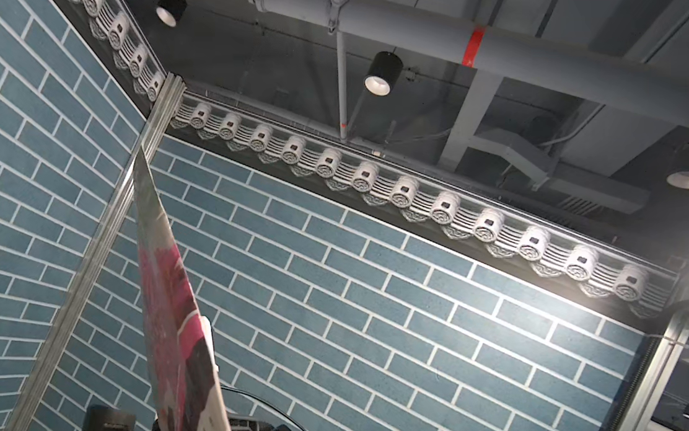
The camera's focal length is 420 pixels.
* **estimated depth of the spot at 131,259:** 84 cm
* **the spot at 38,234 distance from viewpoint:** 69 cm
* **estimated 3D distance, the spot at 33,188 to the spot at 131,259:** 24 cm
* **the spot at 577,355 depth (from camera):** 79 cm
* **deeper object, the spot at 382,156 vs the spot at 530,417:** The spot at 382,156
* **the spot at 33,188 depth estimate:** 66 cm
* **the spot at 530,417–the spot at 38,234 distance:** 95 cm
